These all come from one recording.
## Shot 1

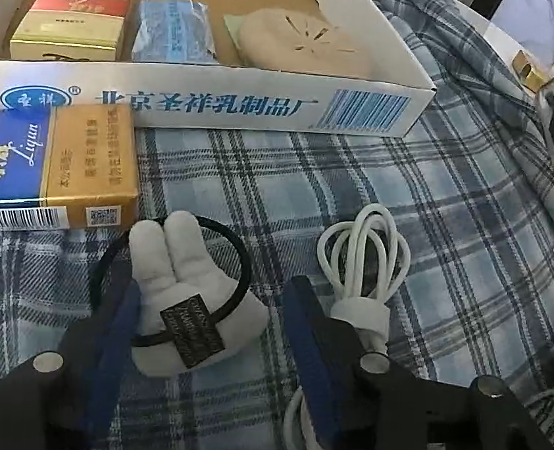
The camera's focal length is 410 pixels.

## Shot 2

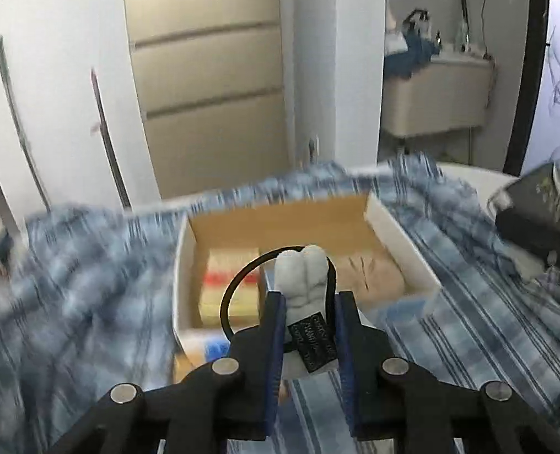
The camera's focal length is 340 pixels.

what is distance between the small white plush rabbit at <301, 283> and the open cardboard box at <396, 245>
They're about 0.268 m apart.
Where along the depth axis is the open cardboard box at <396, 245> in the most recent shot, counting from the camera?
About 0.366 m.
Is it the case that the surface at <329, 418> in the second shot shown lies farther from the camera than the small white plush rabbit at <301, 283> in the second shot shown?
Yep.
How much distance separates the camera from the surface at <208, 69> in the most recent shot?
It's roughly 1.026 m from the lens.
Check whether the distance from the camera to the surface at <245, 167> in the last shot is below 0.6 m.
Nope.
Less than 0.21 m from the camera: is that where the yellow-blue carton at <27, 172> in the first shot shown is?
Yep.
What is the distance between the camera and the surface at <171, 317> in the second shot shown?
I'd estimate 0.308 m.
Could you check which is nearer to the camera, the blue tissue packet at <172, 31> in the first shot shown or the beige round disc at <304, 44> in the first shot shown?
Pretty sure it's the blue tissue packet.
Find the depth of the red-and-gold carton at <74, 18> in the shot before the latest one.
It's about 0.167 m away.
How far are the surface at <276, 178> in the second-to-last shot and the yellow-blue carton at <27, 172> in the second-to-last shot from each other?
It's about 0.108 m.
